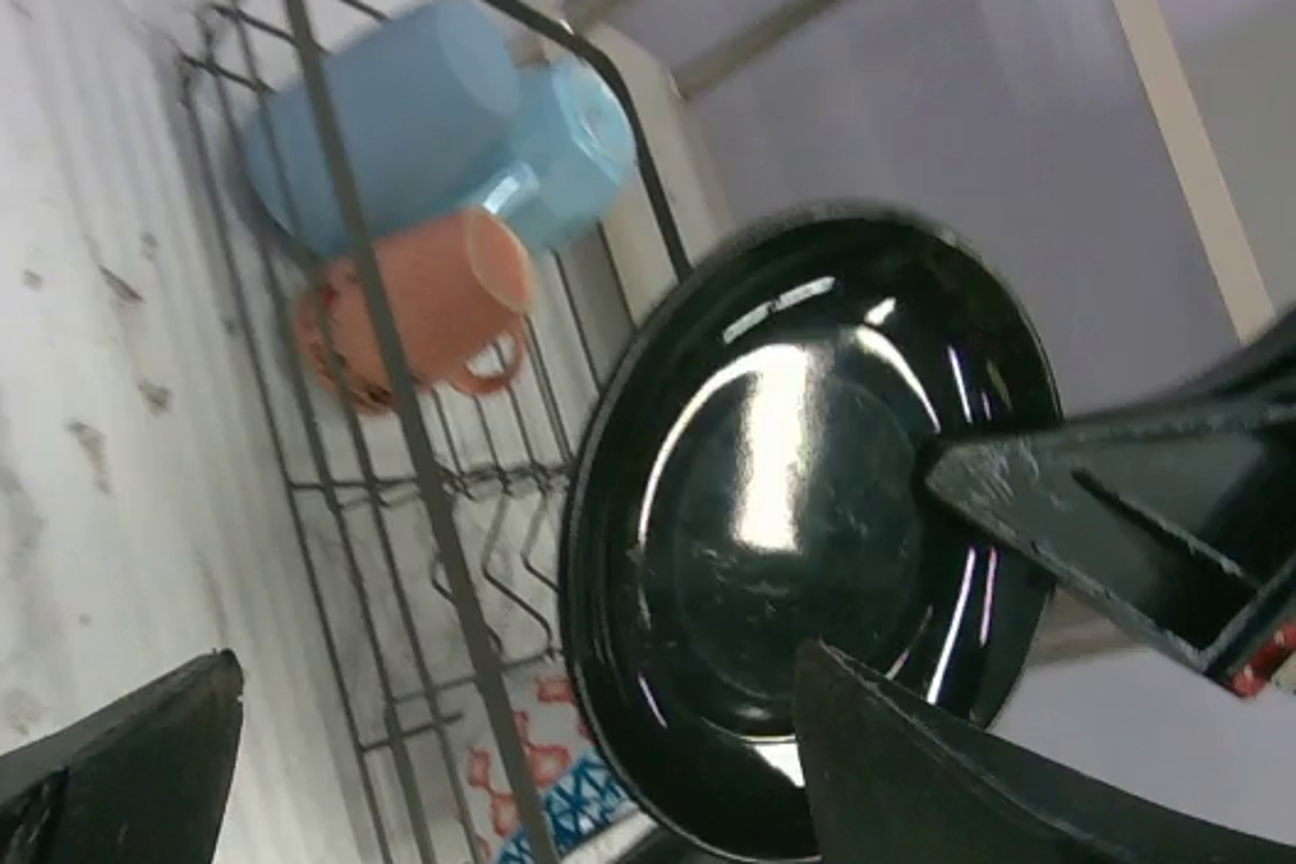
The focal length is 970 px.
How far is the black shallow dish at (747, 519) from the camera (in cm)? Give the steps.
Real size ≈ 14.5 cm
Edges: (789, 860), (825, 210)
Size in pixels = sqrt((825 - 789)^2 + (860 - 210)^2) = 651 px
Distance from the camera = focal length * real size / size in pixels = 970 * 14.5 / 651 = 21.6 cm
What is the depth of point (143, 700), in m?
0.12
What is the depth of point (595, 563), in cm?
20.2
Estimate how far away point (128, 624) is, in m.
0.34
